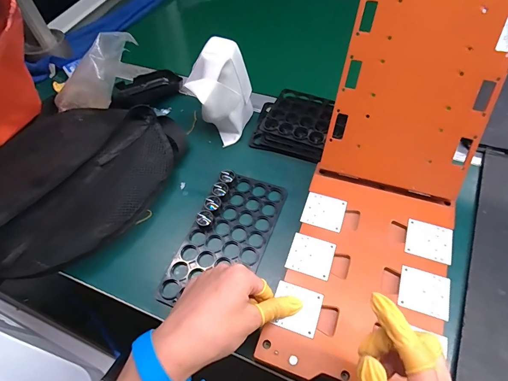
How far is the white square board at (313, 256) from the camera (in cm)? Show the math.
Edges: (289, 249), (332, 263)
True span ~ 4.9 cm
Span in the image = sqrt((332 - 289)**2 + (263 - 249)**2) = 45 px
Focal length ~ 320 px
Distance from the camera = focal length * true span / span in the image = 320 * 4.9 / 45 = 34.8 cm
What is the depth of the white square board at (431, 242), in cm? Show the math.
Edges: (406, 235), (452, 248)
True span ~ 5.4 cm
Span in the image = sqrt((452 - 406)**2 + (248 - 235)**2) = 48 px
Distance from the camera = focal length * true span / span in the image = 320 * 5.4 / 48 = 36.0 cm
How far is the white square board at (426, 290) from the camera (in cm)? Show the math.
Edges: (399, 285), (449, 300)
True span ~ 5.4 cm
Span in the image = sqrt((449 - 399)**2 + (300 - 285)**2) = 52 px
Distance from the camera = focal length * true span / span in the image = 320 * 5.4 / 52 = 33.2 cm
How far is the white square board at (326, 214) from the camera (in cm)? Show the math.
Edges: (304, 206), (343, 217)
True span ~ 4.9 cm
Span in the image = sqrt((343 - 304)**2 + (217 - 206)**2) = 41 px
Distance from the camera = focal length * true span / span in the image = 320 * 4.9 / 41 = 38.2 cm
